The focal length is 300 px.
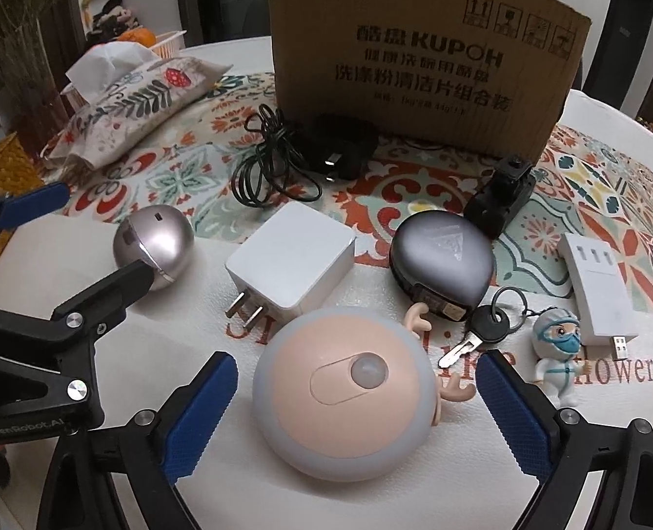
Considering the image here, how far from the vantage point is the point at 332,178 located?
19.2cm

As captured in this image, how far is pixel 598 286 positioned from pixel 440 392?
123mm

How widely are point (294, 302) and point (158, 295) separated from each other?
9.0cm

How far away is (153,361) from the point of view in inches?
5.26

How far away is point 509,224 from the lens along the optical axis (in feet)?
0.573

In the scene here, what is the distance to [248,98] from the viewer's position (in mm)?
299

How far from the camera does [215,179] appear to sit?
211 millimetres

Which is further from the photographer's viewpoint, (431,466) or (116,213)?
(116,213)

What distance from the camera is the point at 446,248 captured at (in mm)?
130

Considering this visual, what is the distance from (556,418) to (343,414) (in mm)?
66

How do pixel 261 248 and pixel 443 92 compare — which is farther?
pixel 443 92

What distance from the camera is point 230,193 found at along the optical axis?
0.200 meters

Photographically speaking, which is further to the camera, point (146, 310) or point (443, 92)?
point (443, 92)

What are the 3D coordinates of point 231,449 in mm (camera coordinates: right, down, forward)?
(-44, 80, 110)

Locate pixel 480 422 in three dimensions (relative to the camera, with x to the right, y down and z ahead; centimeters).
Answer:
(6.8, 7.1, 10.9)

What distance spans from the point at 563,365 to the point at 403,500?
3.69 inches

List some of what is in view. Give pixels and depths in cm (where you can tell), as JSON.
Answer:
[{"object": "round white table", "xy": [332, 518], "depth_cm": 9.1}, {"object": "colourful tile-patterned runner", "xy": [644, 206]}, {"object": "black plug adapter", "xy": [312, 152], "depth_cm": 19.0}, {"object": "ring", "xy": [494, 300]}, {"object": "blue mask", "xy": [566, 344], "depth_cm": 10.0}]

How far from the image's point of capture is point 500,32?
128 mm
